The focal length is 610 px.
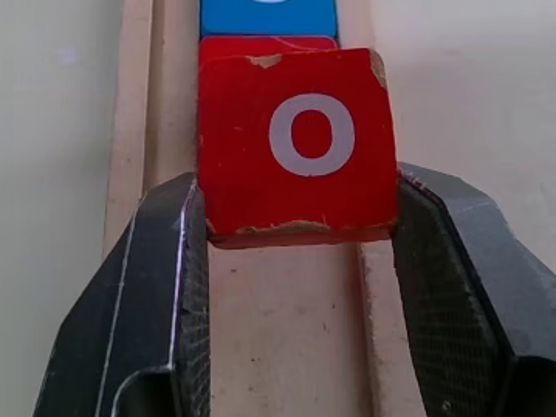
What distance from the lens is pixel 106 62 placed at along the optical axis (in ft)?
0.47

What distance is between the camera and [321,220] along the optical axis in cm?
9.4

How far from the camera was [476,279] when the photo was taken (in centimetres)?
7.0

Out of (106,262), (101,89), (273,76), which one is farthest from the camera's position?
(101,89)

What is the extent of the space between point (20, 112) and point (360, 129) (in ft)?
0.27

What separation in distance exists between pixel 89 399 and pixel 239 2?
4.30 inches

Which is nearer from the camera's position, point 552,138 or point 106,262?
point 106,262

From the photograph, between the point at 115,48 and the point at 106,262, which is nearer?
the point at 106,262

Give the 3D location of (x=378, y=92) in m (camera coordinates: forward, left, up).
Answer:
(0.100, -0.016, 0.019)

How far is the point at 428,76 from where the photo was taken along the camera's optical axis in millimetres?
153

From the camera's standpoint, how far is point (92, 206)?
0.426 feet

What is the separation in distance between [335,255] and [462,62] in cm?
6.3

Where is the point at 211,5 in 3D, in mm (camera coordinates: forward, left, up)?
(143, 16, 49)

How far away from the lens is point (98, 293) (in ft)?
0.23

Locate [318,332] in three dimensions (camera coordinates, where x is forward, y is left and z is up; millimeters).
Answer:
(124, -8, -24)

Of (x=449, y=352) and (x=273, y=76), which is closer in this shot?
(x=449, y=352)

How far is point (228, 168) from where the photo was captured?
0.317 ft

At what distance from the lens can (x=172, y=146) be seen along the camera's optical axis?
133 mm

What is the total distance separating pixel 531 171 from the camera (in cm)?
14.6

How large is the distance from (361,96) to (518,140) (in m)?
0.07

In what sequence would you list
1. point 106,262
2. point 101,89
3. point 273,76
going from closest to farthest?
point 106,262, point 273,76, point 101,89

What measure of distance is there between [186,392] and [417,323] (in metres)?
0.04
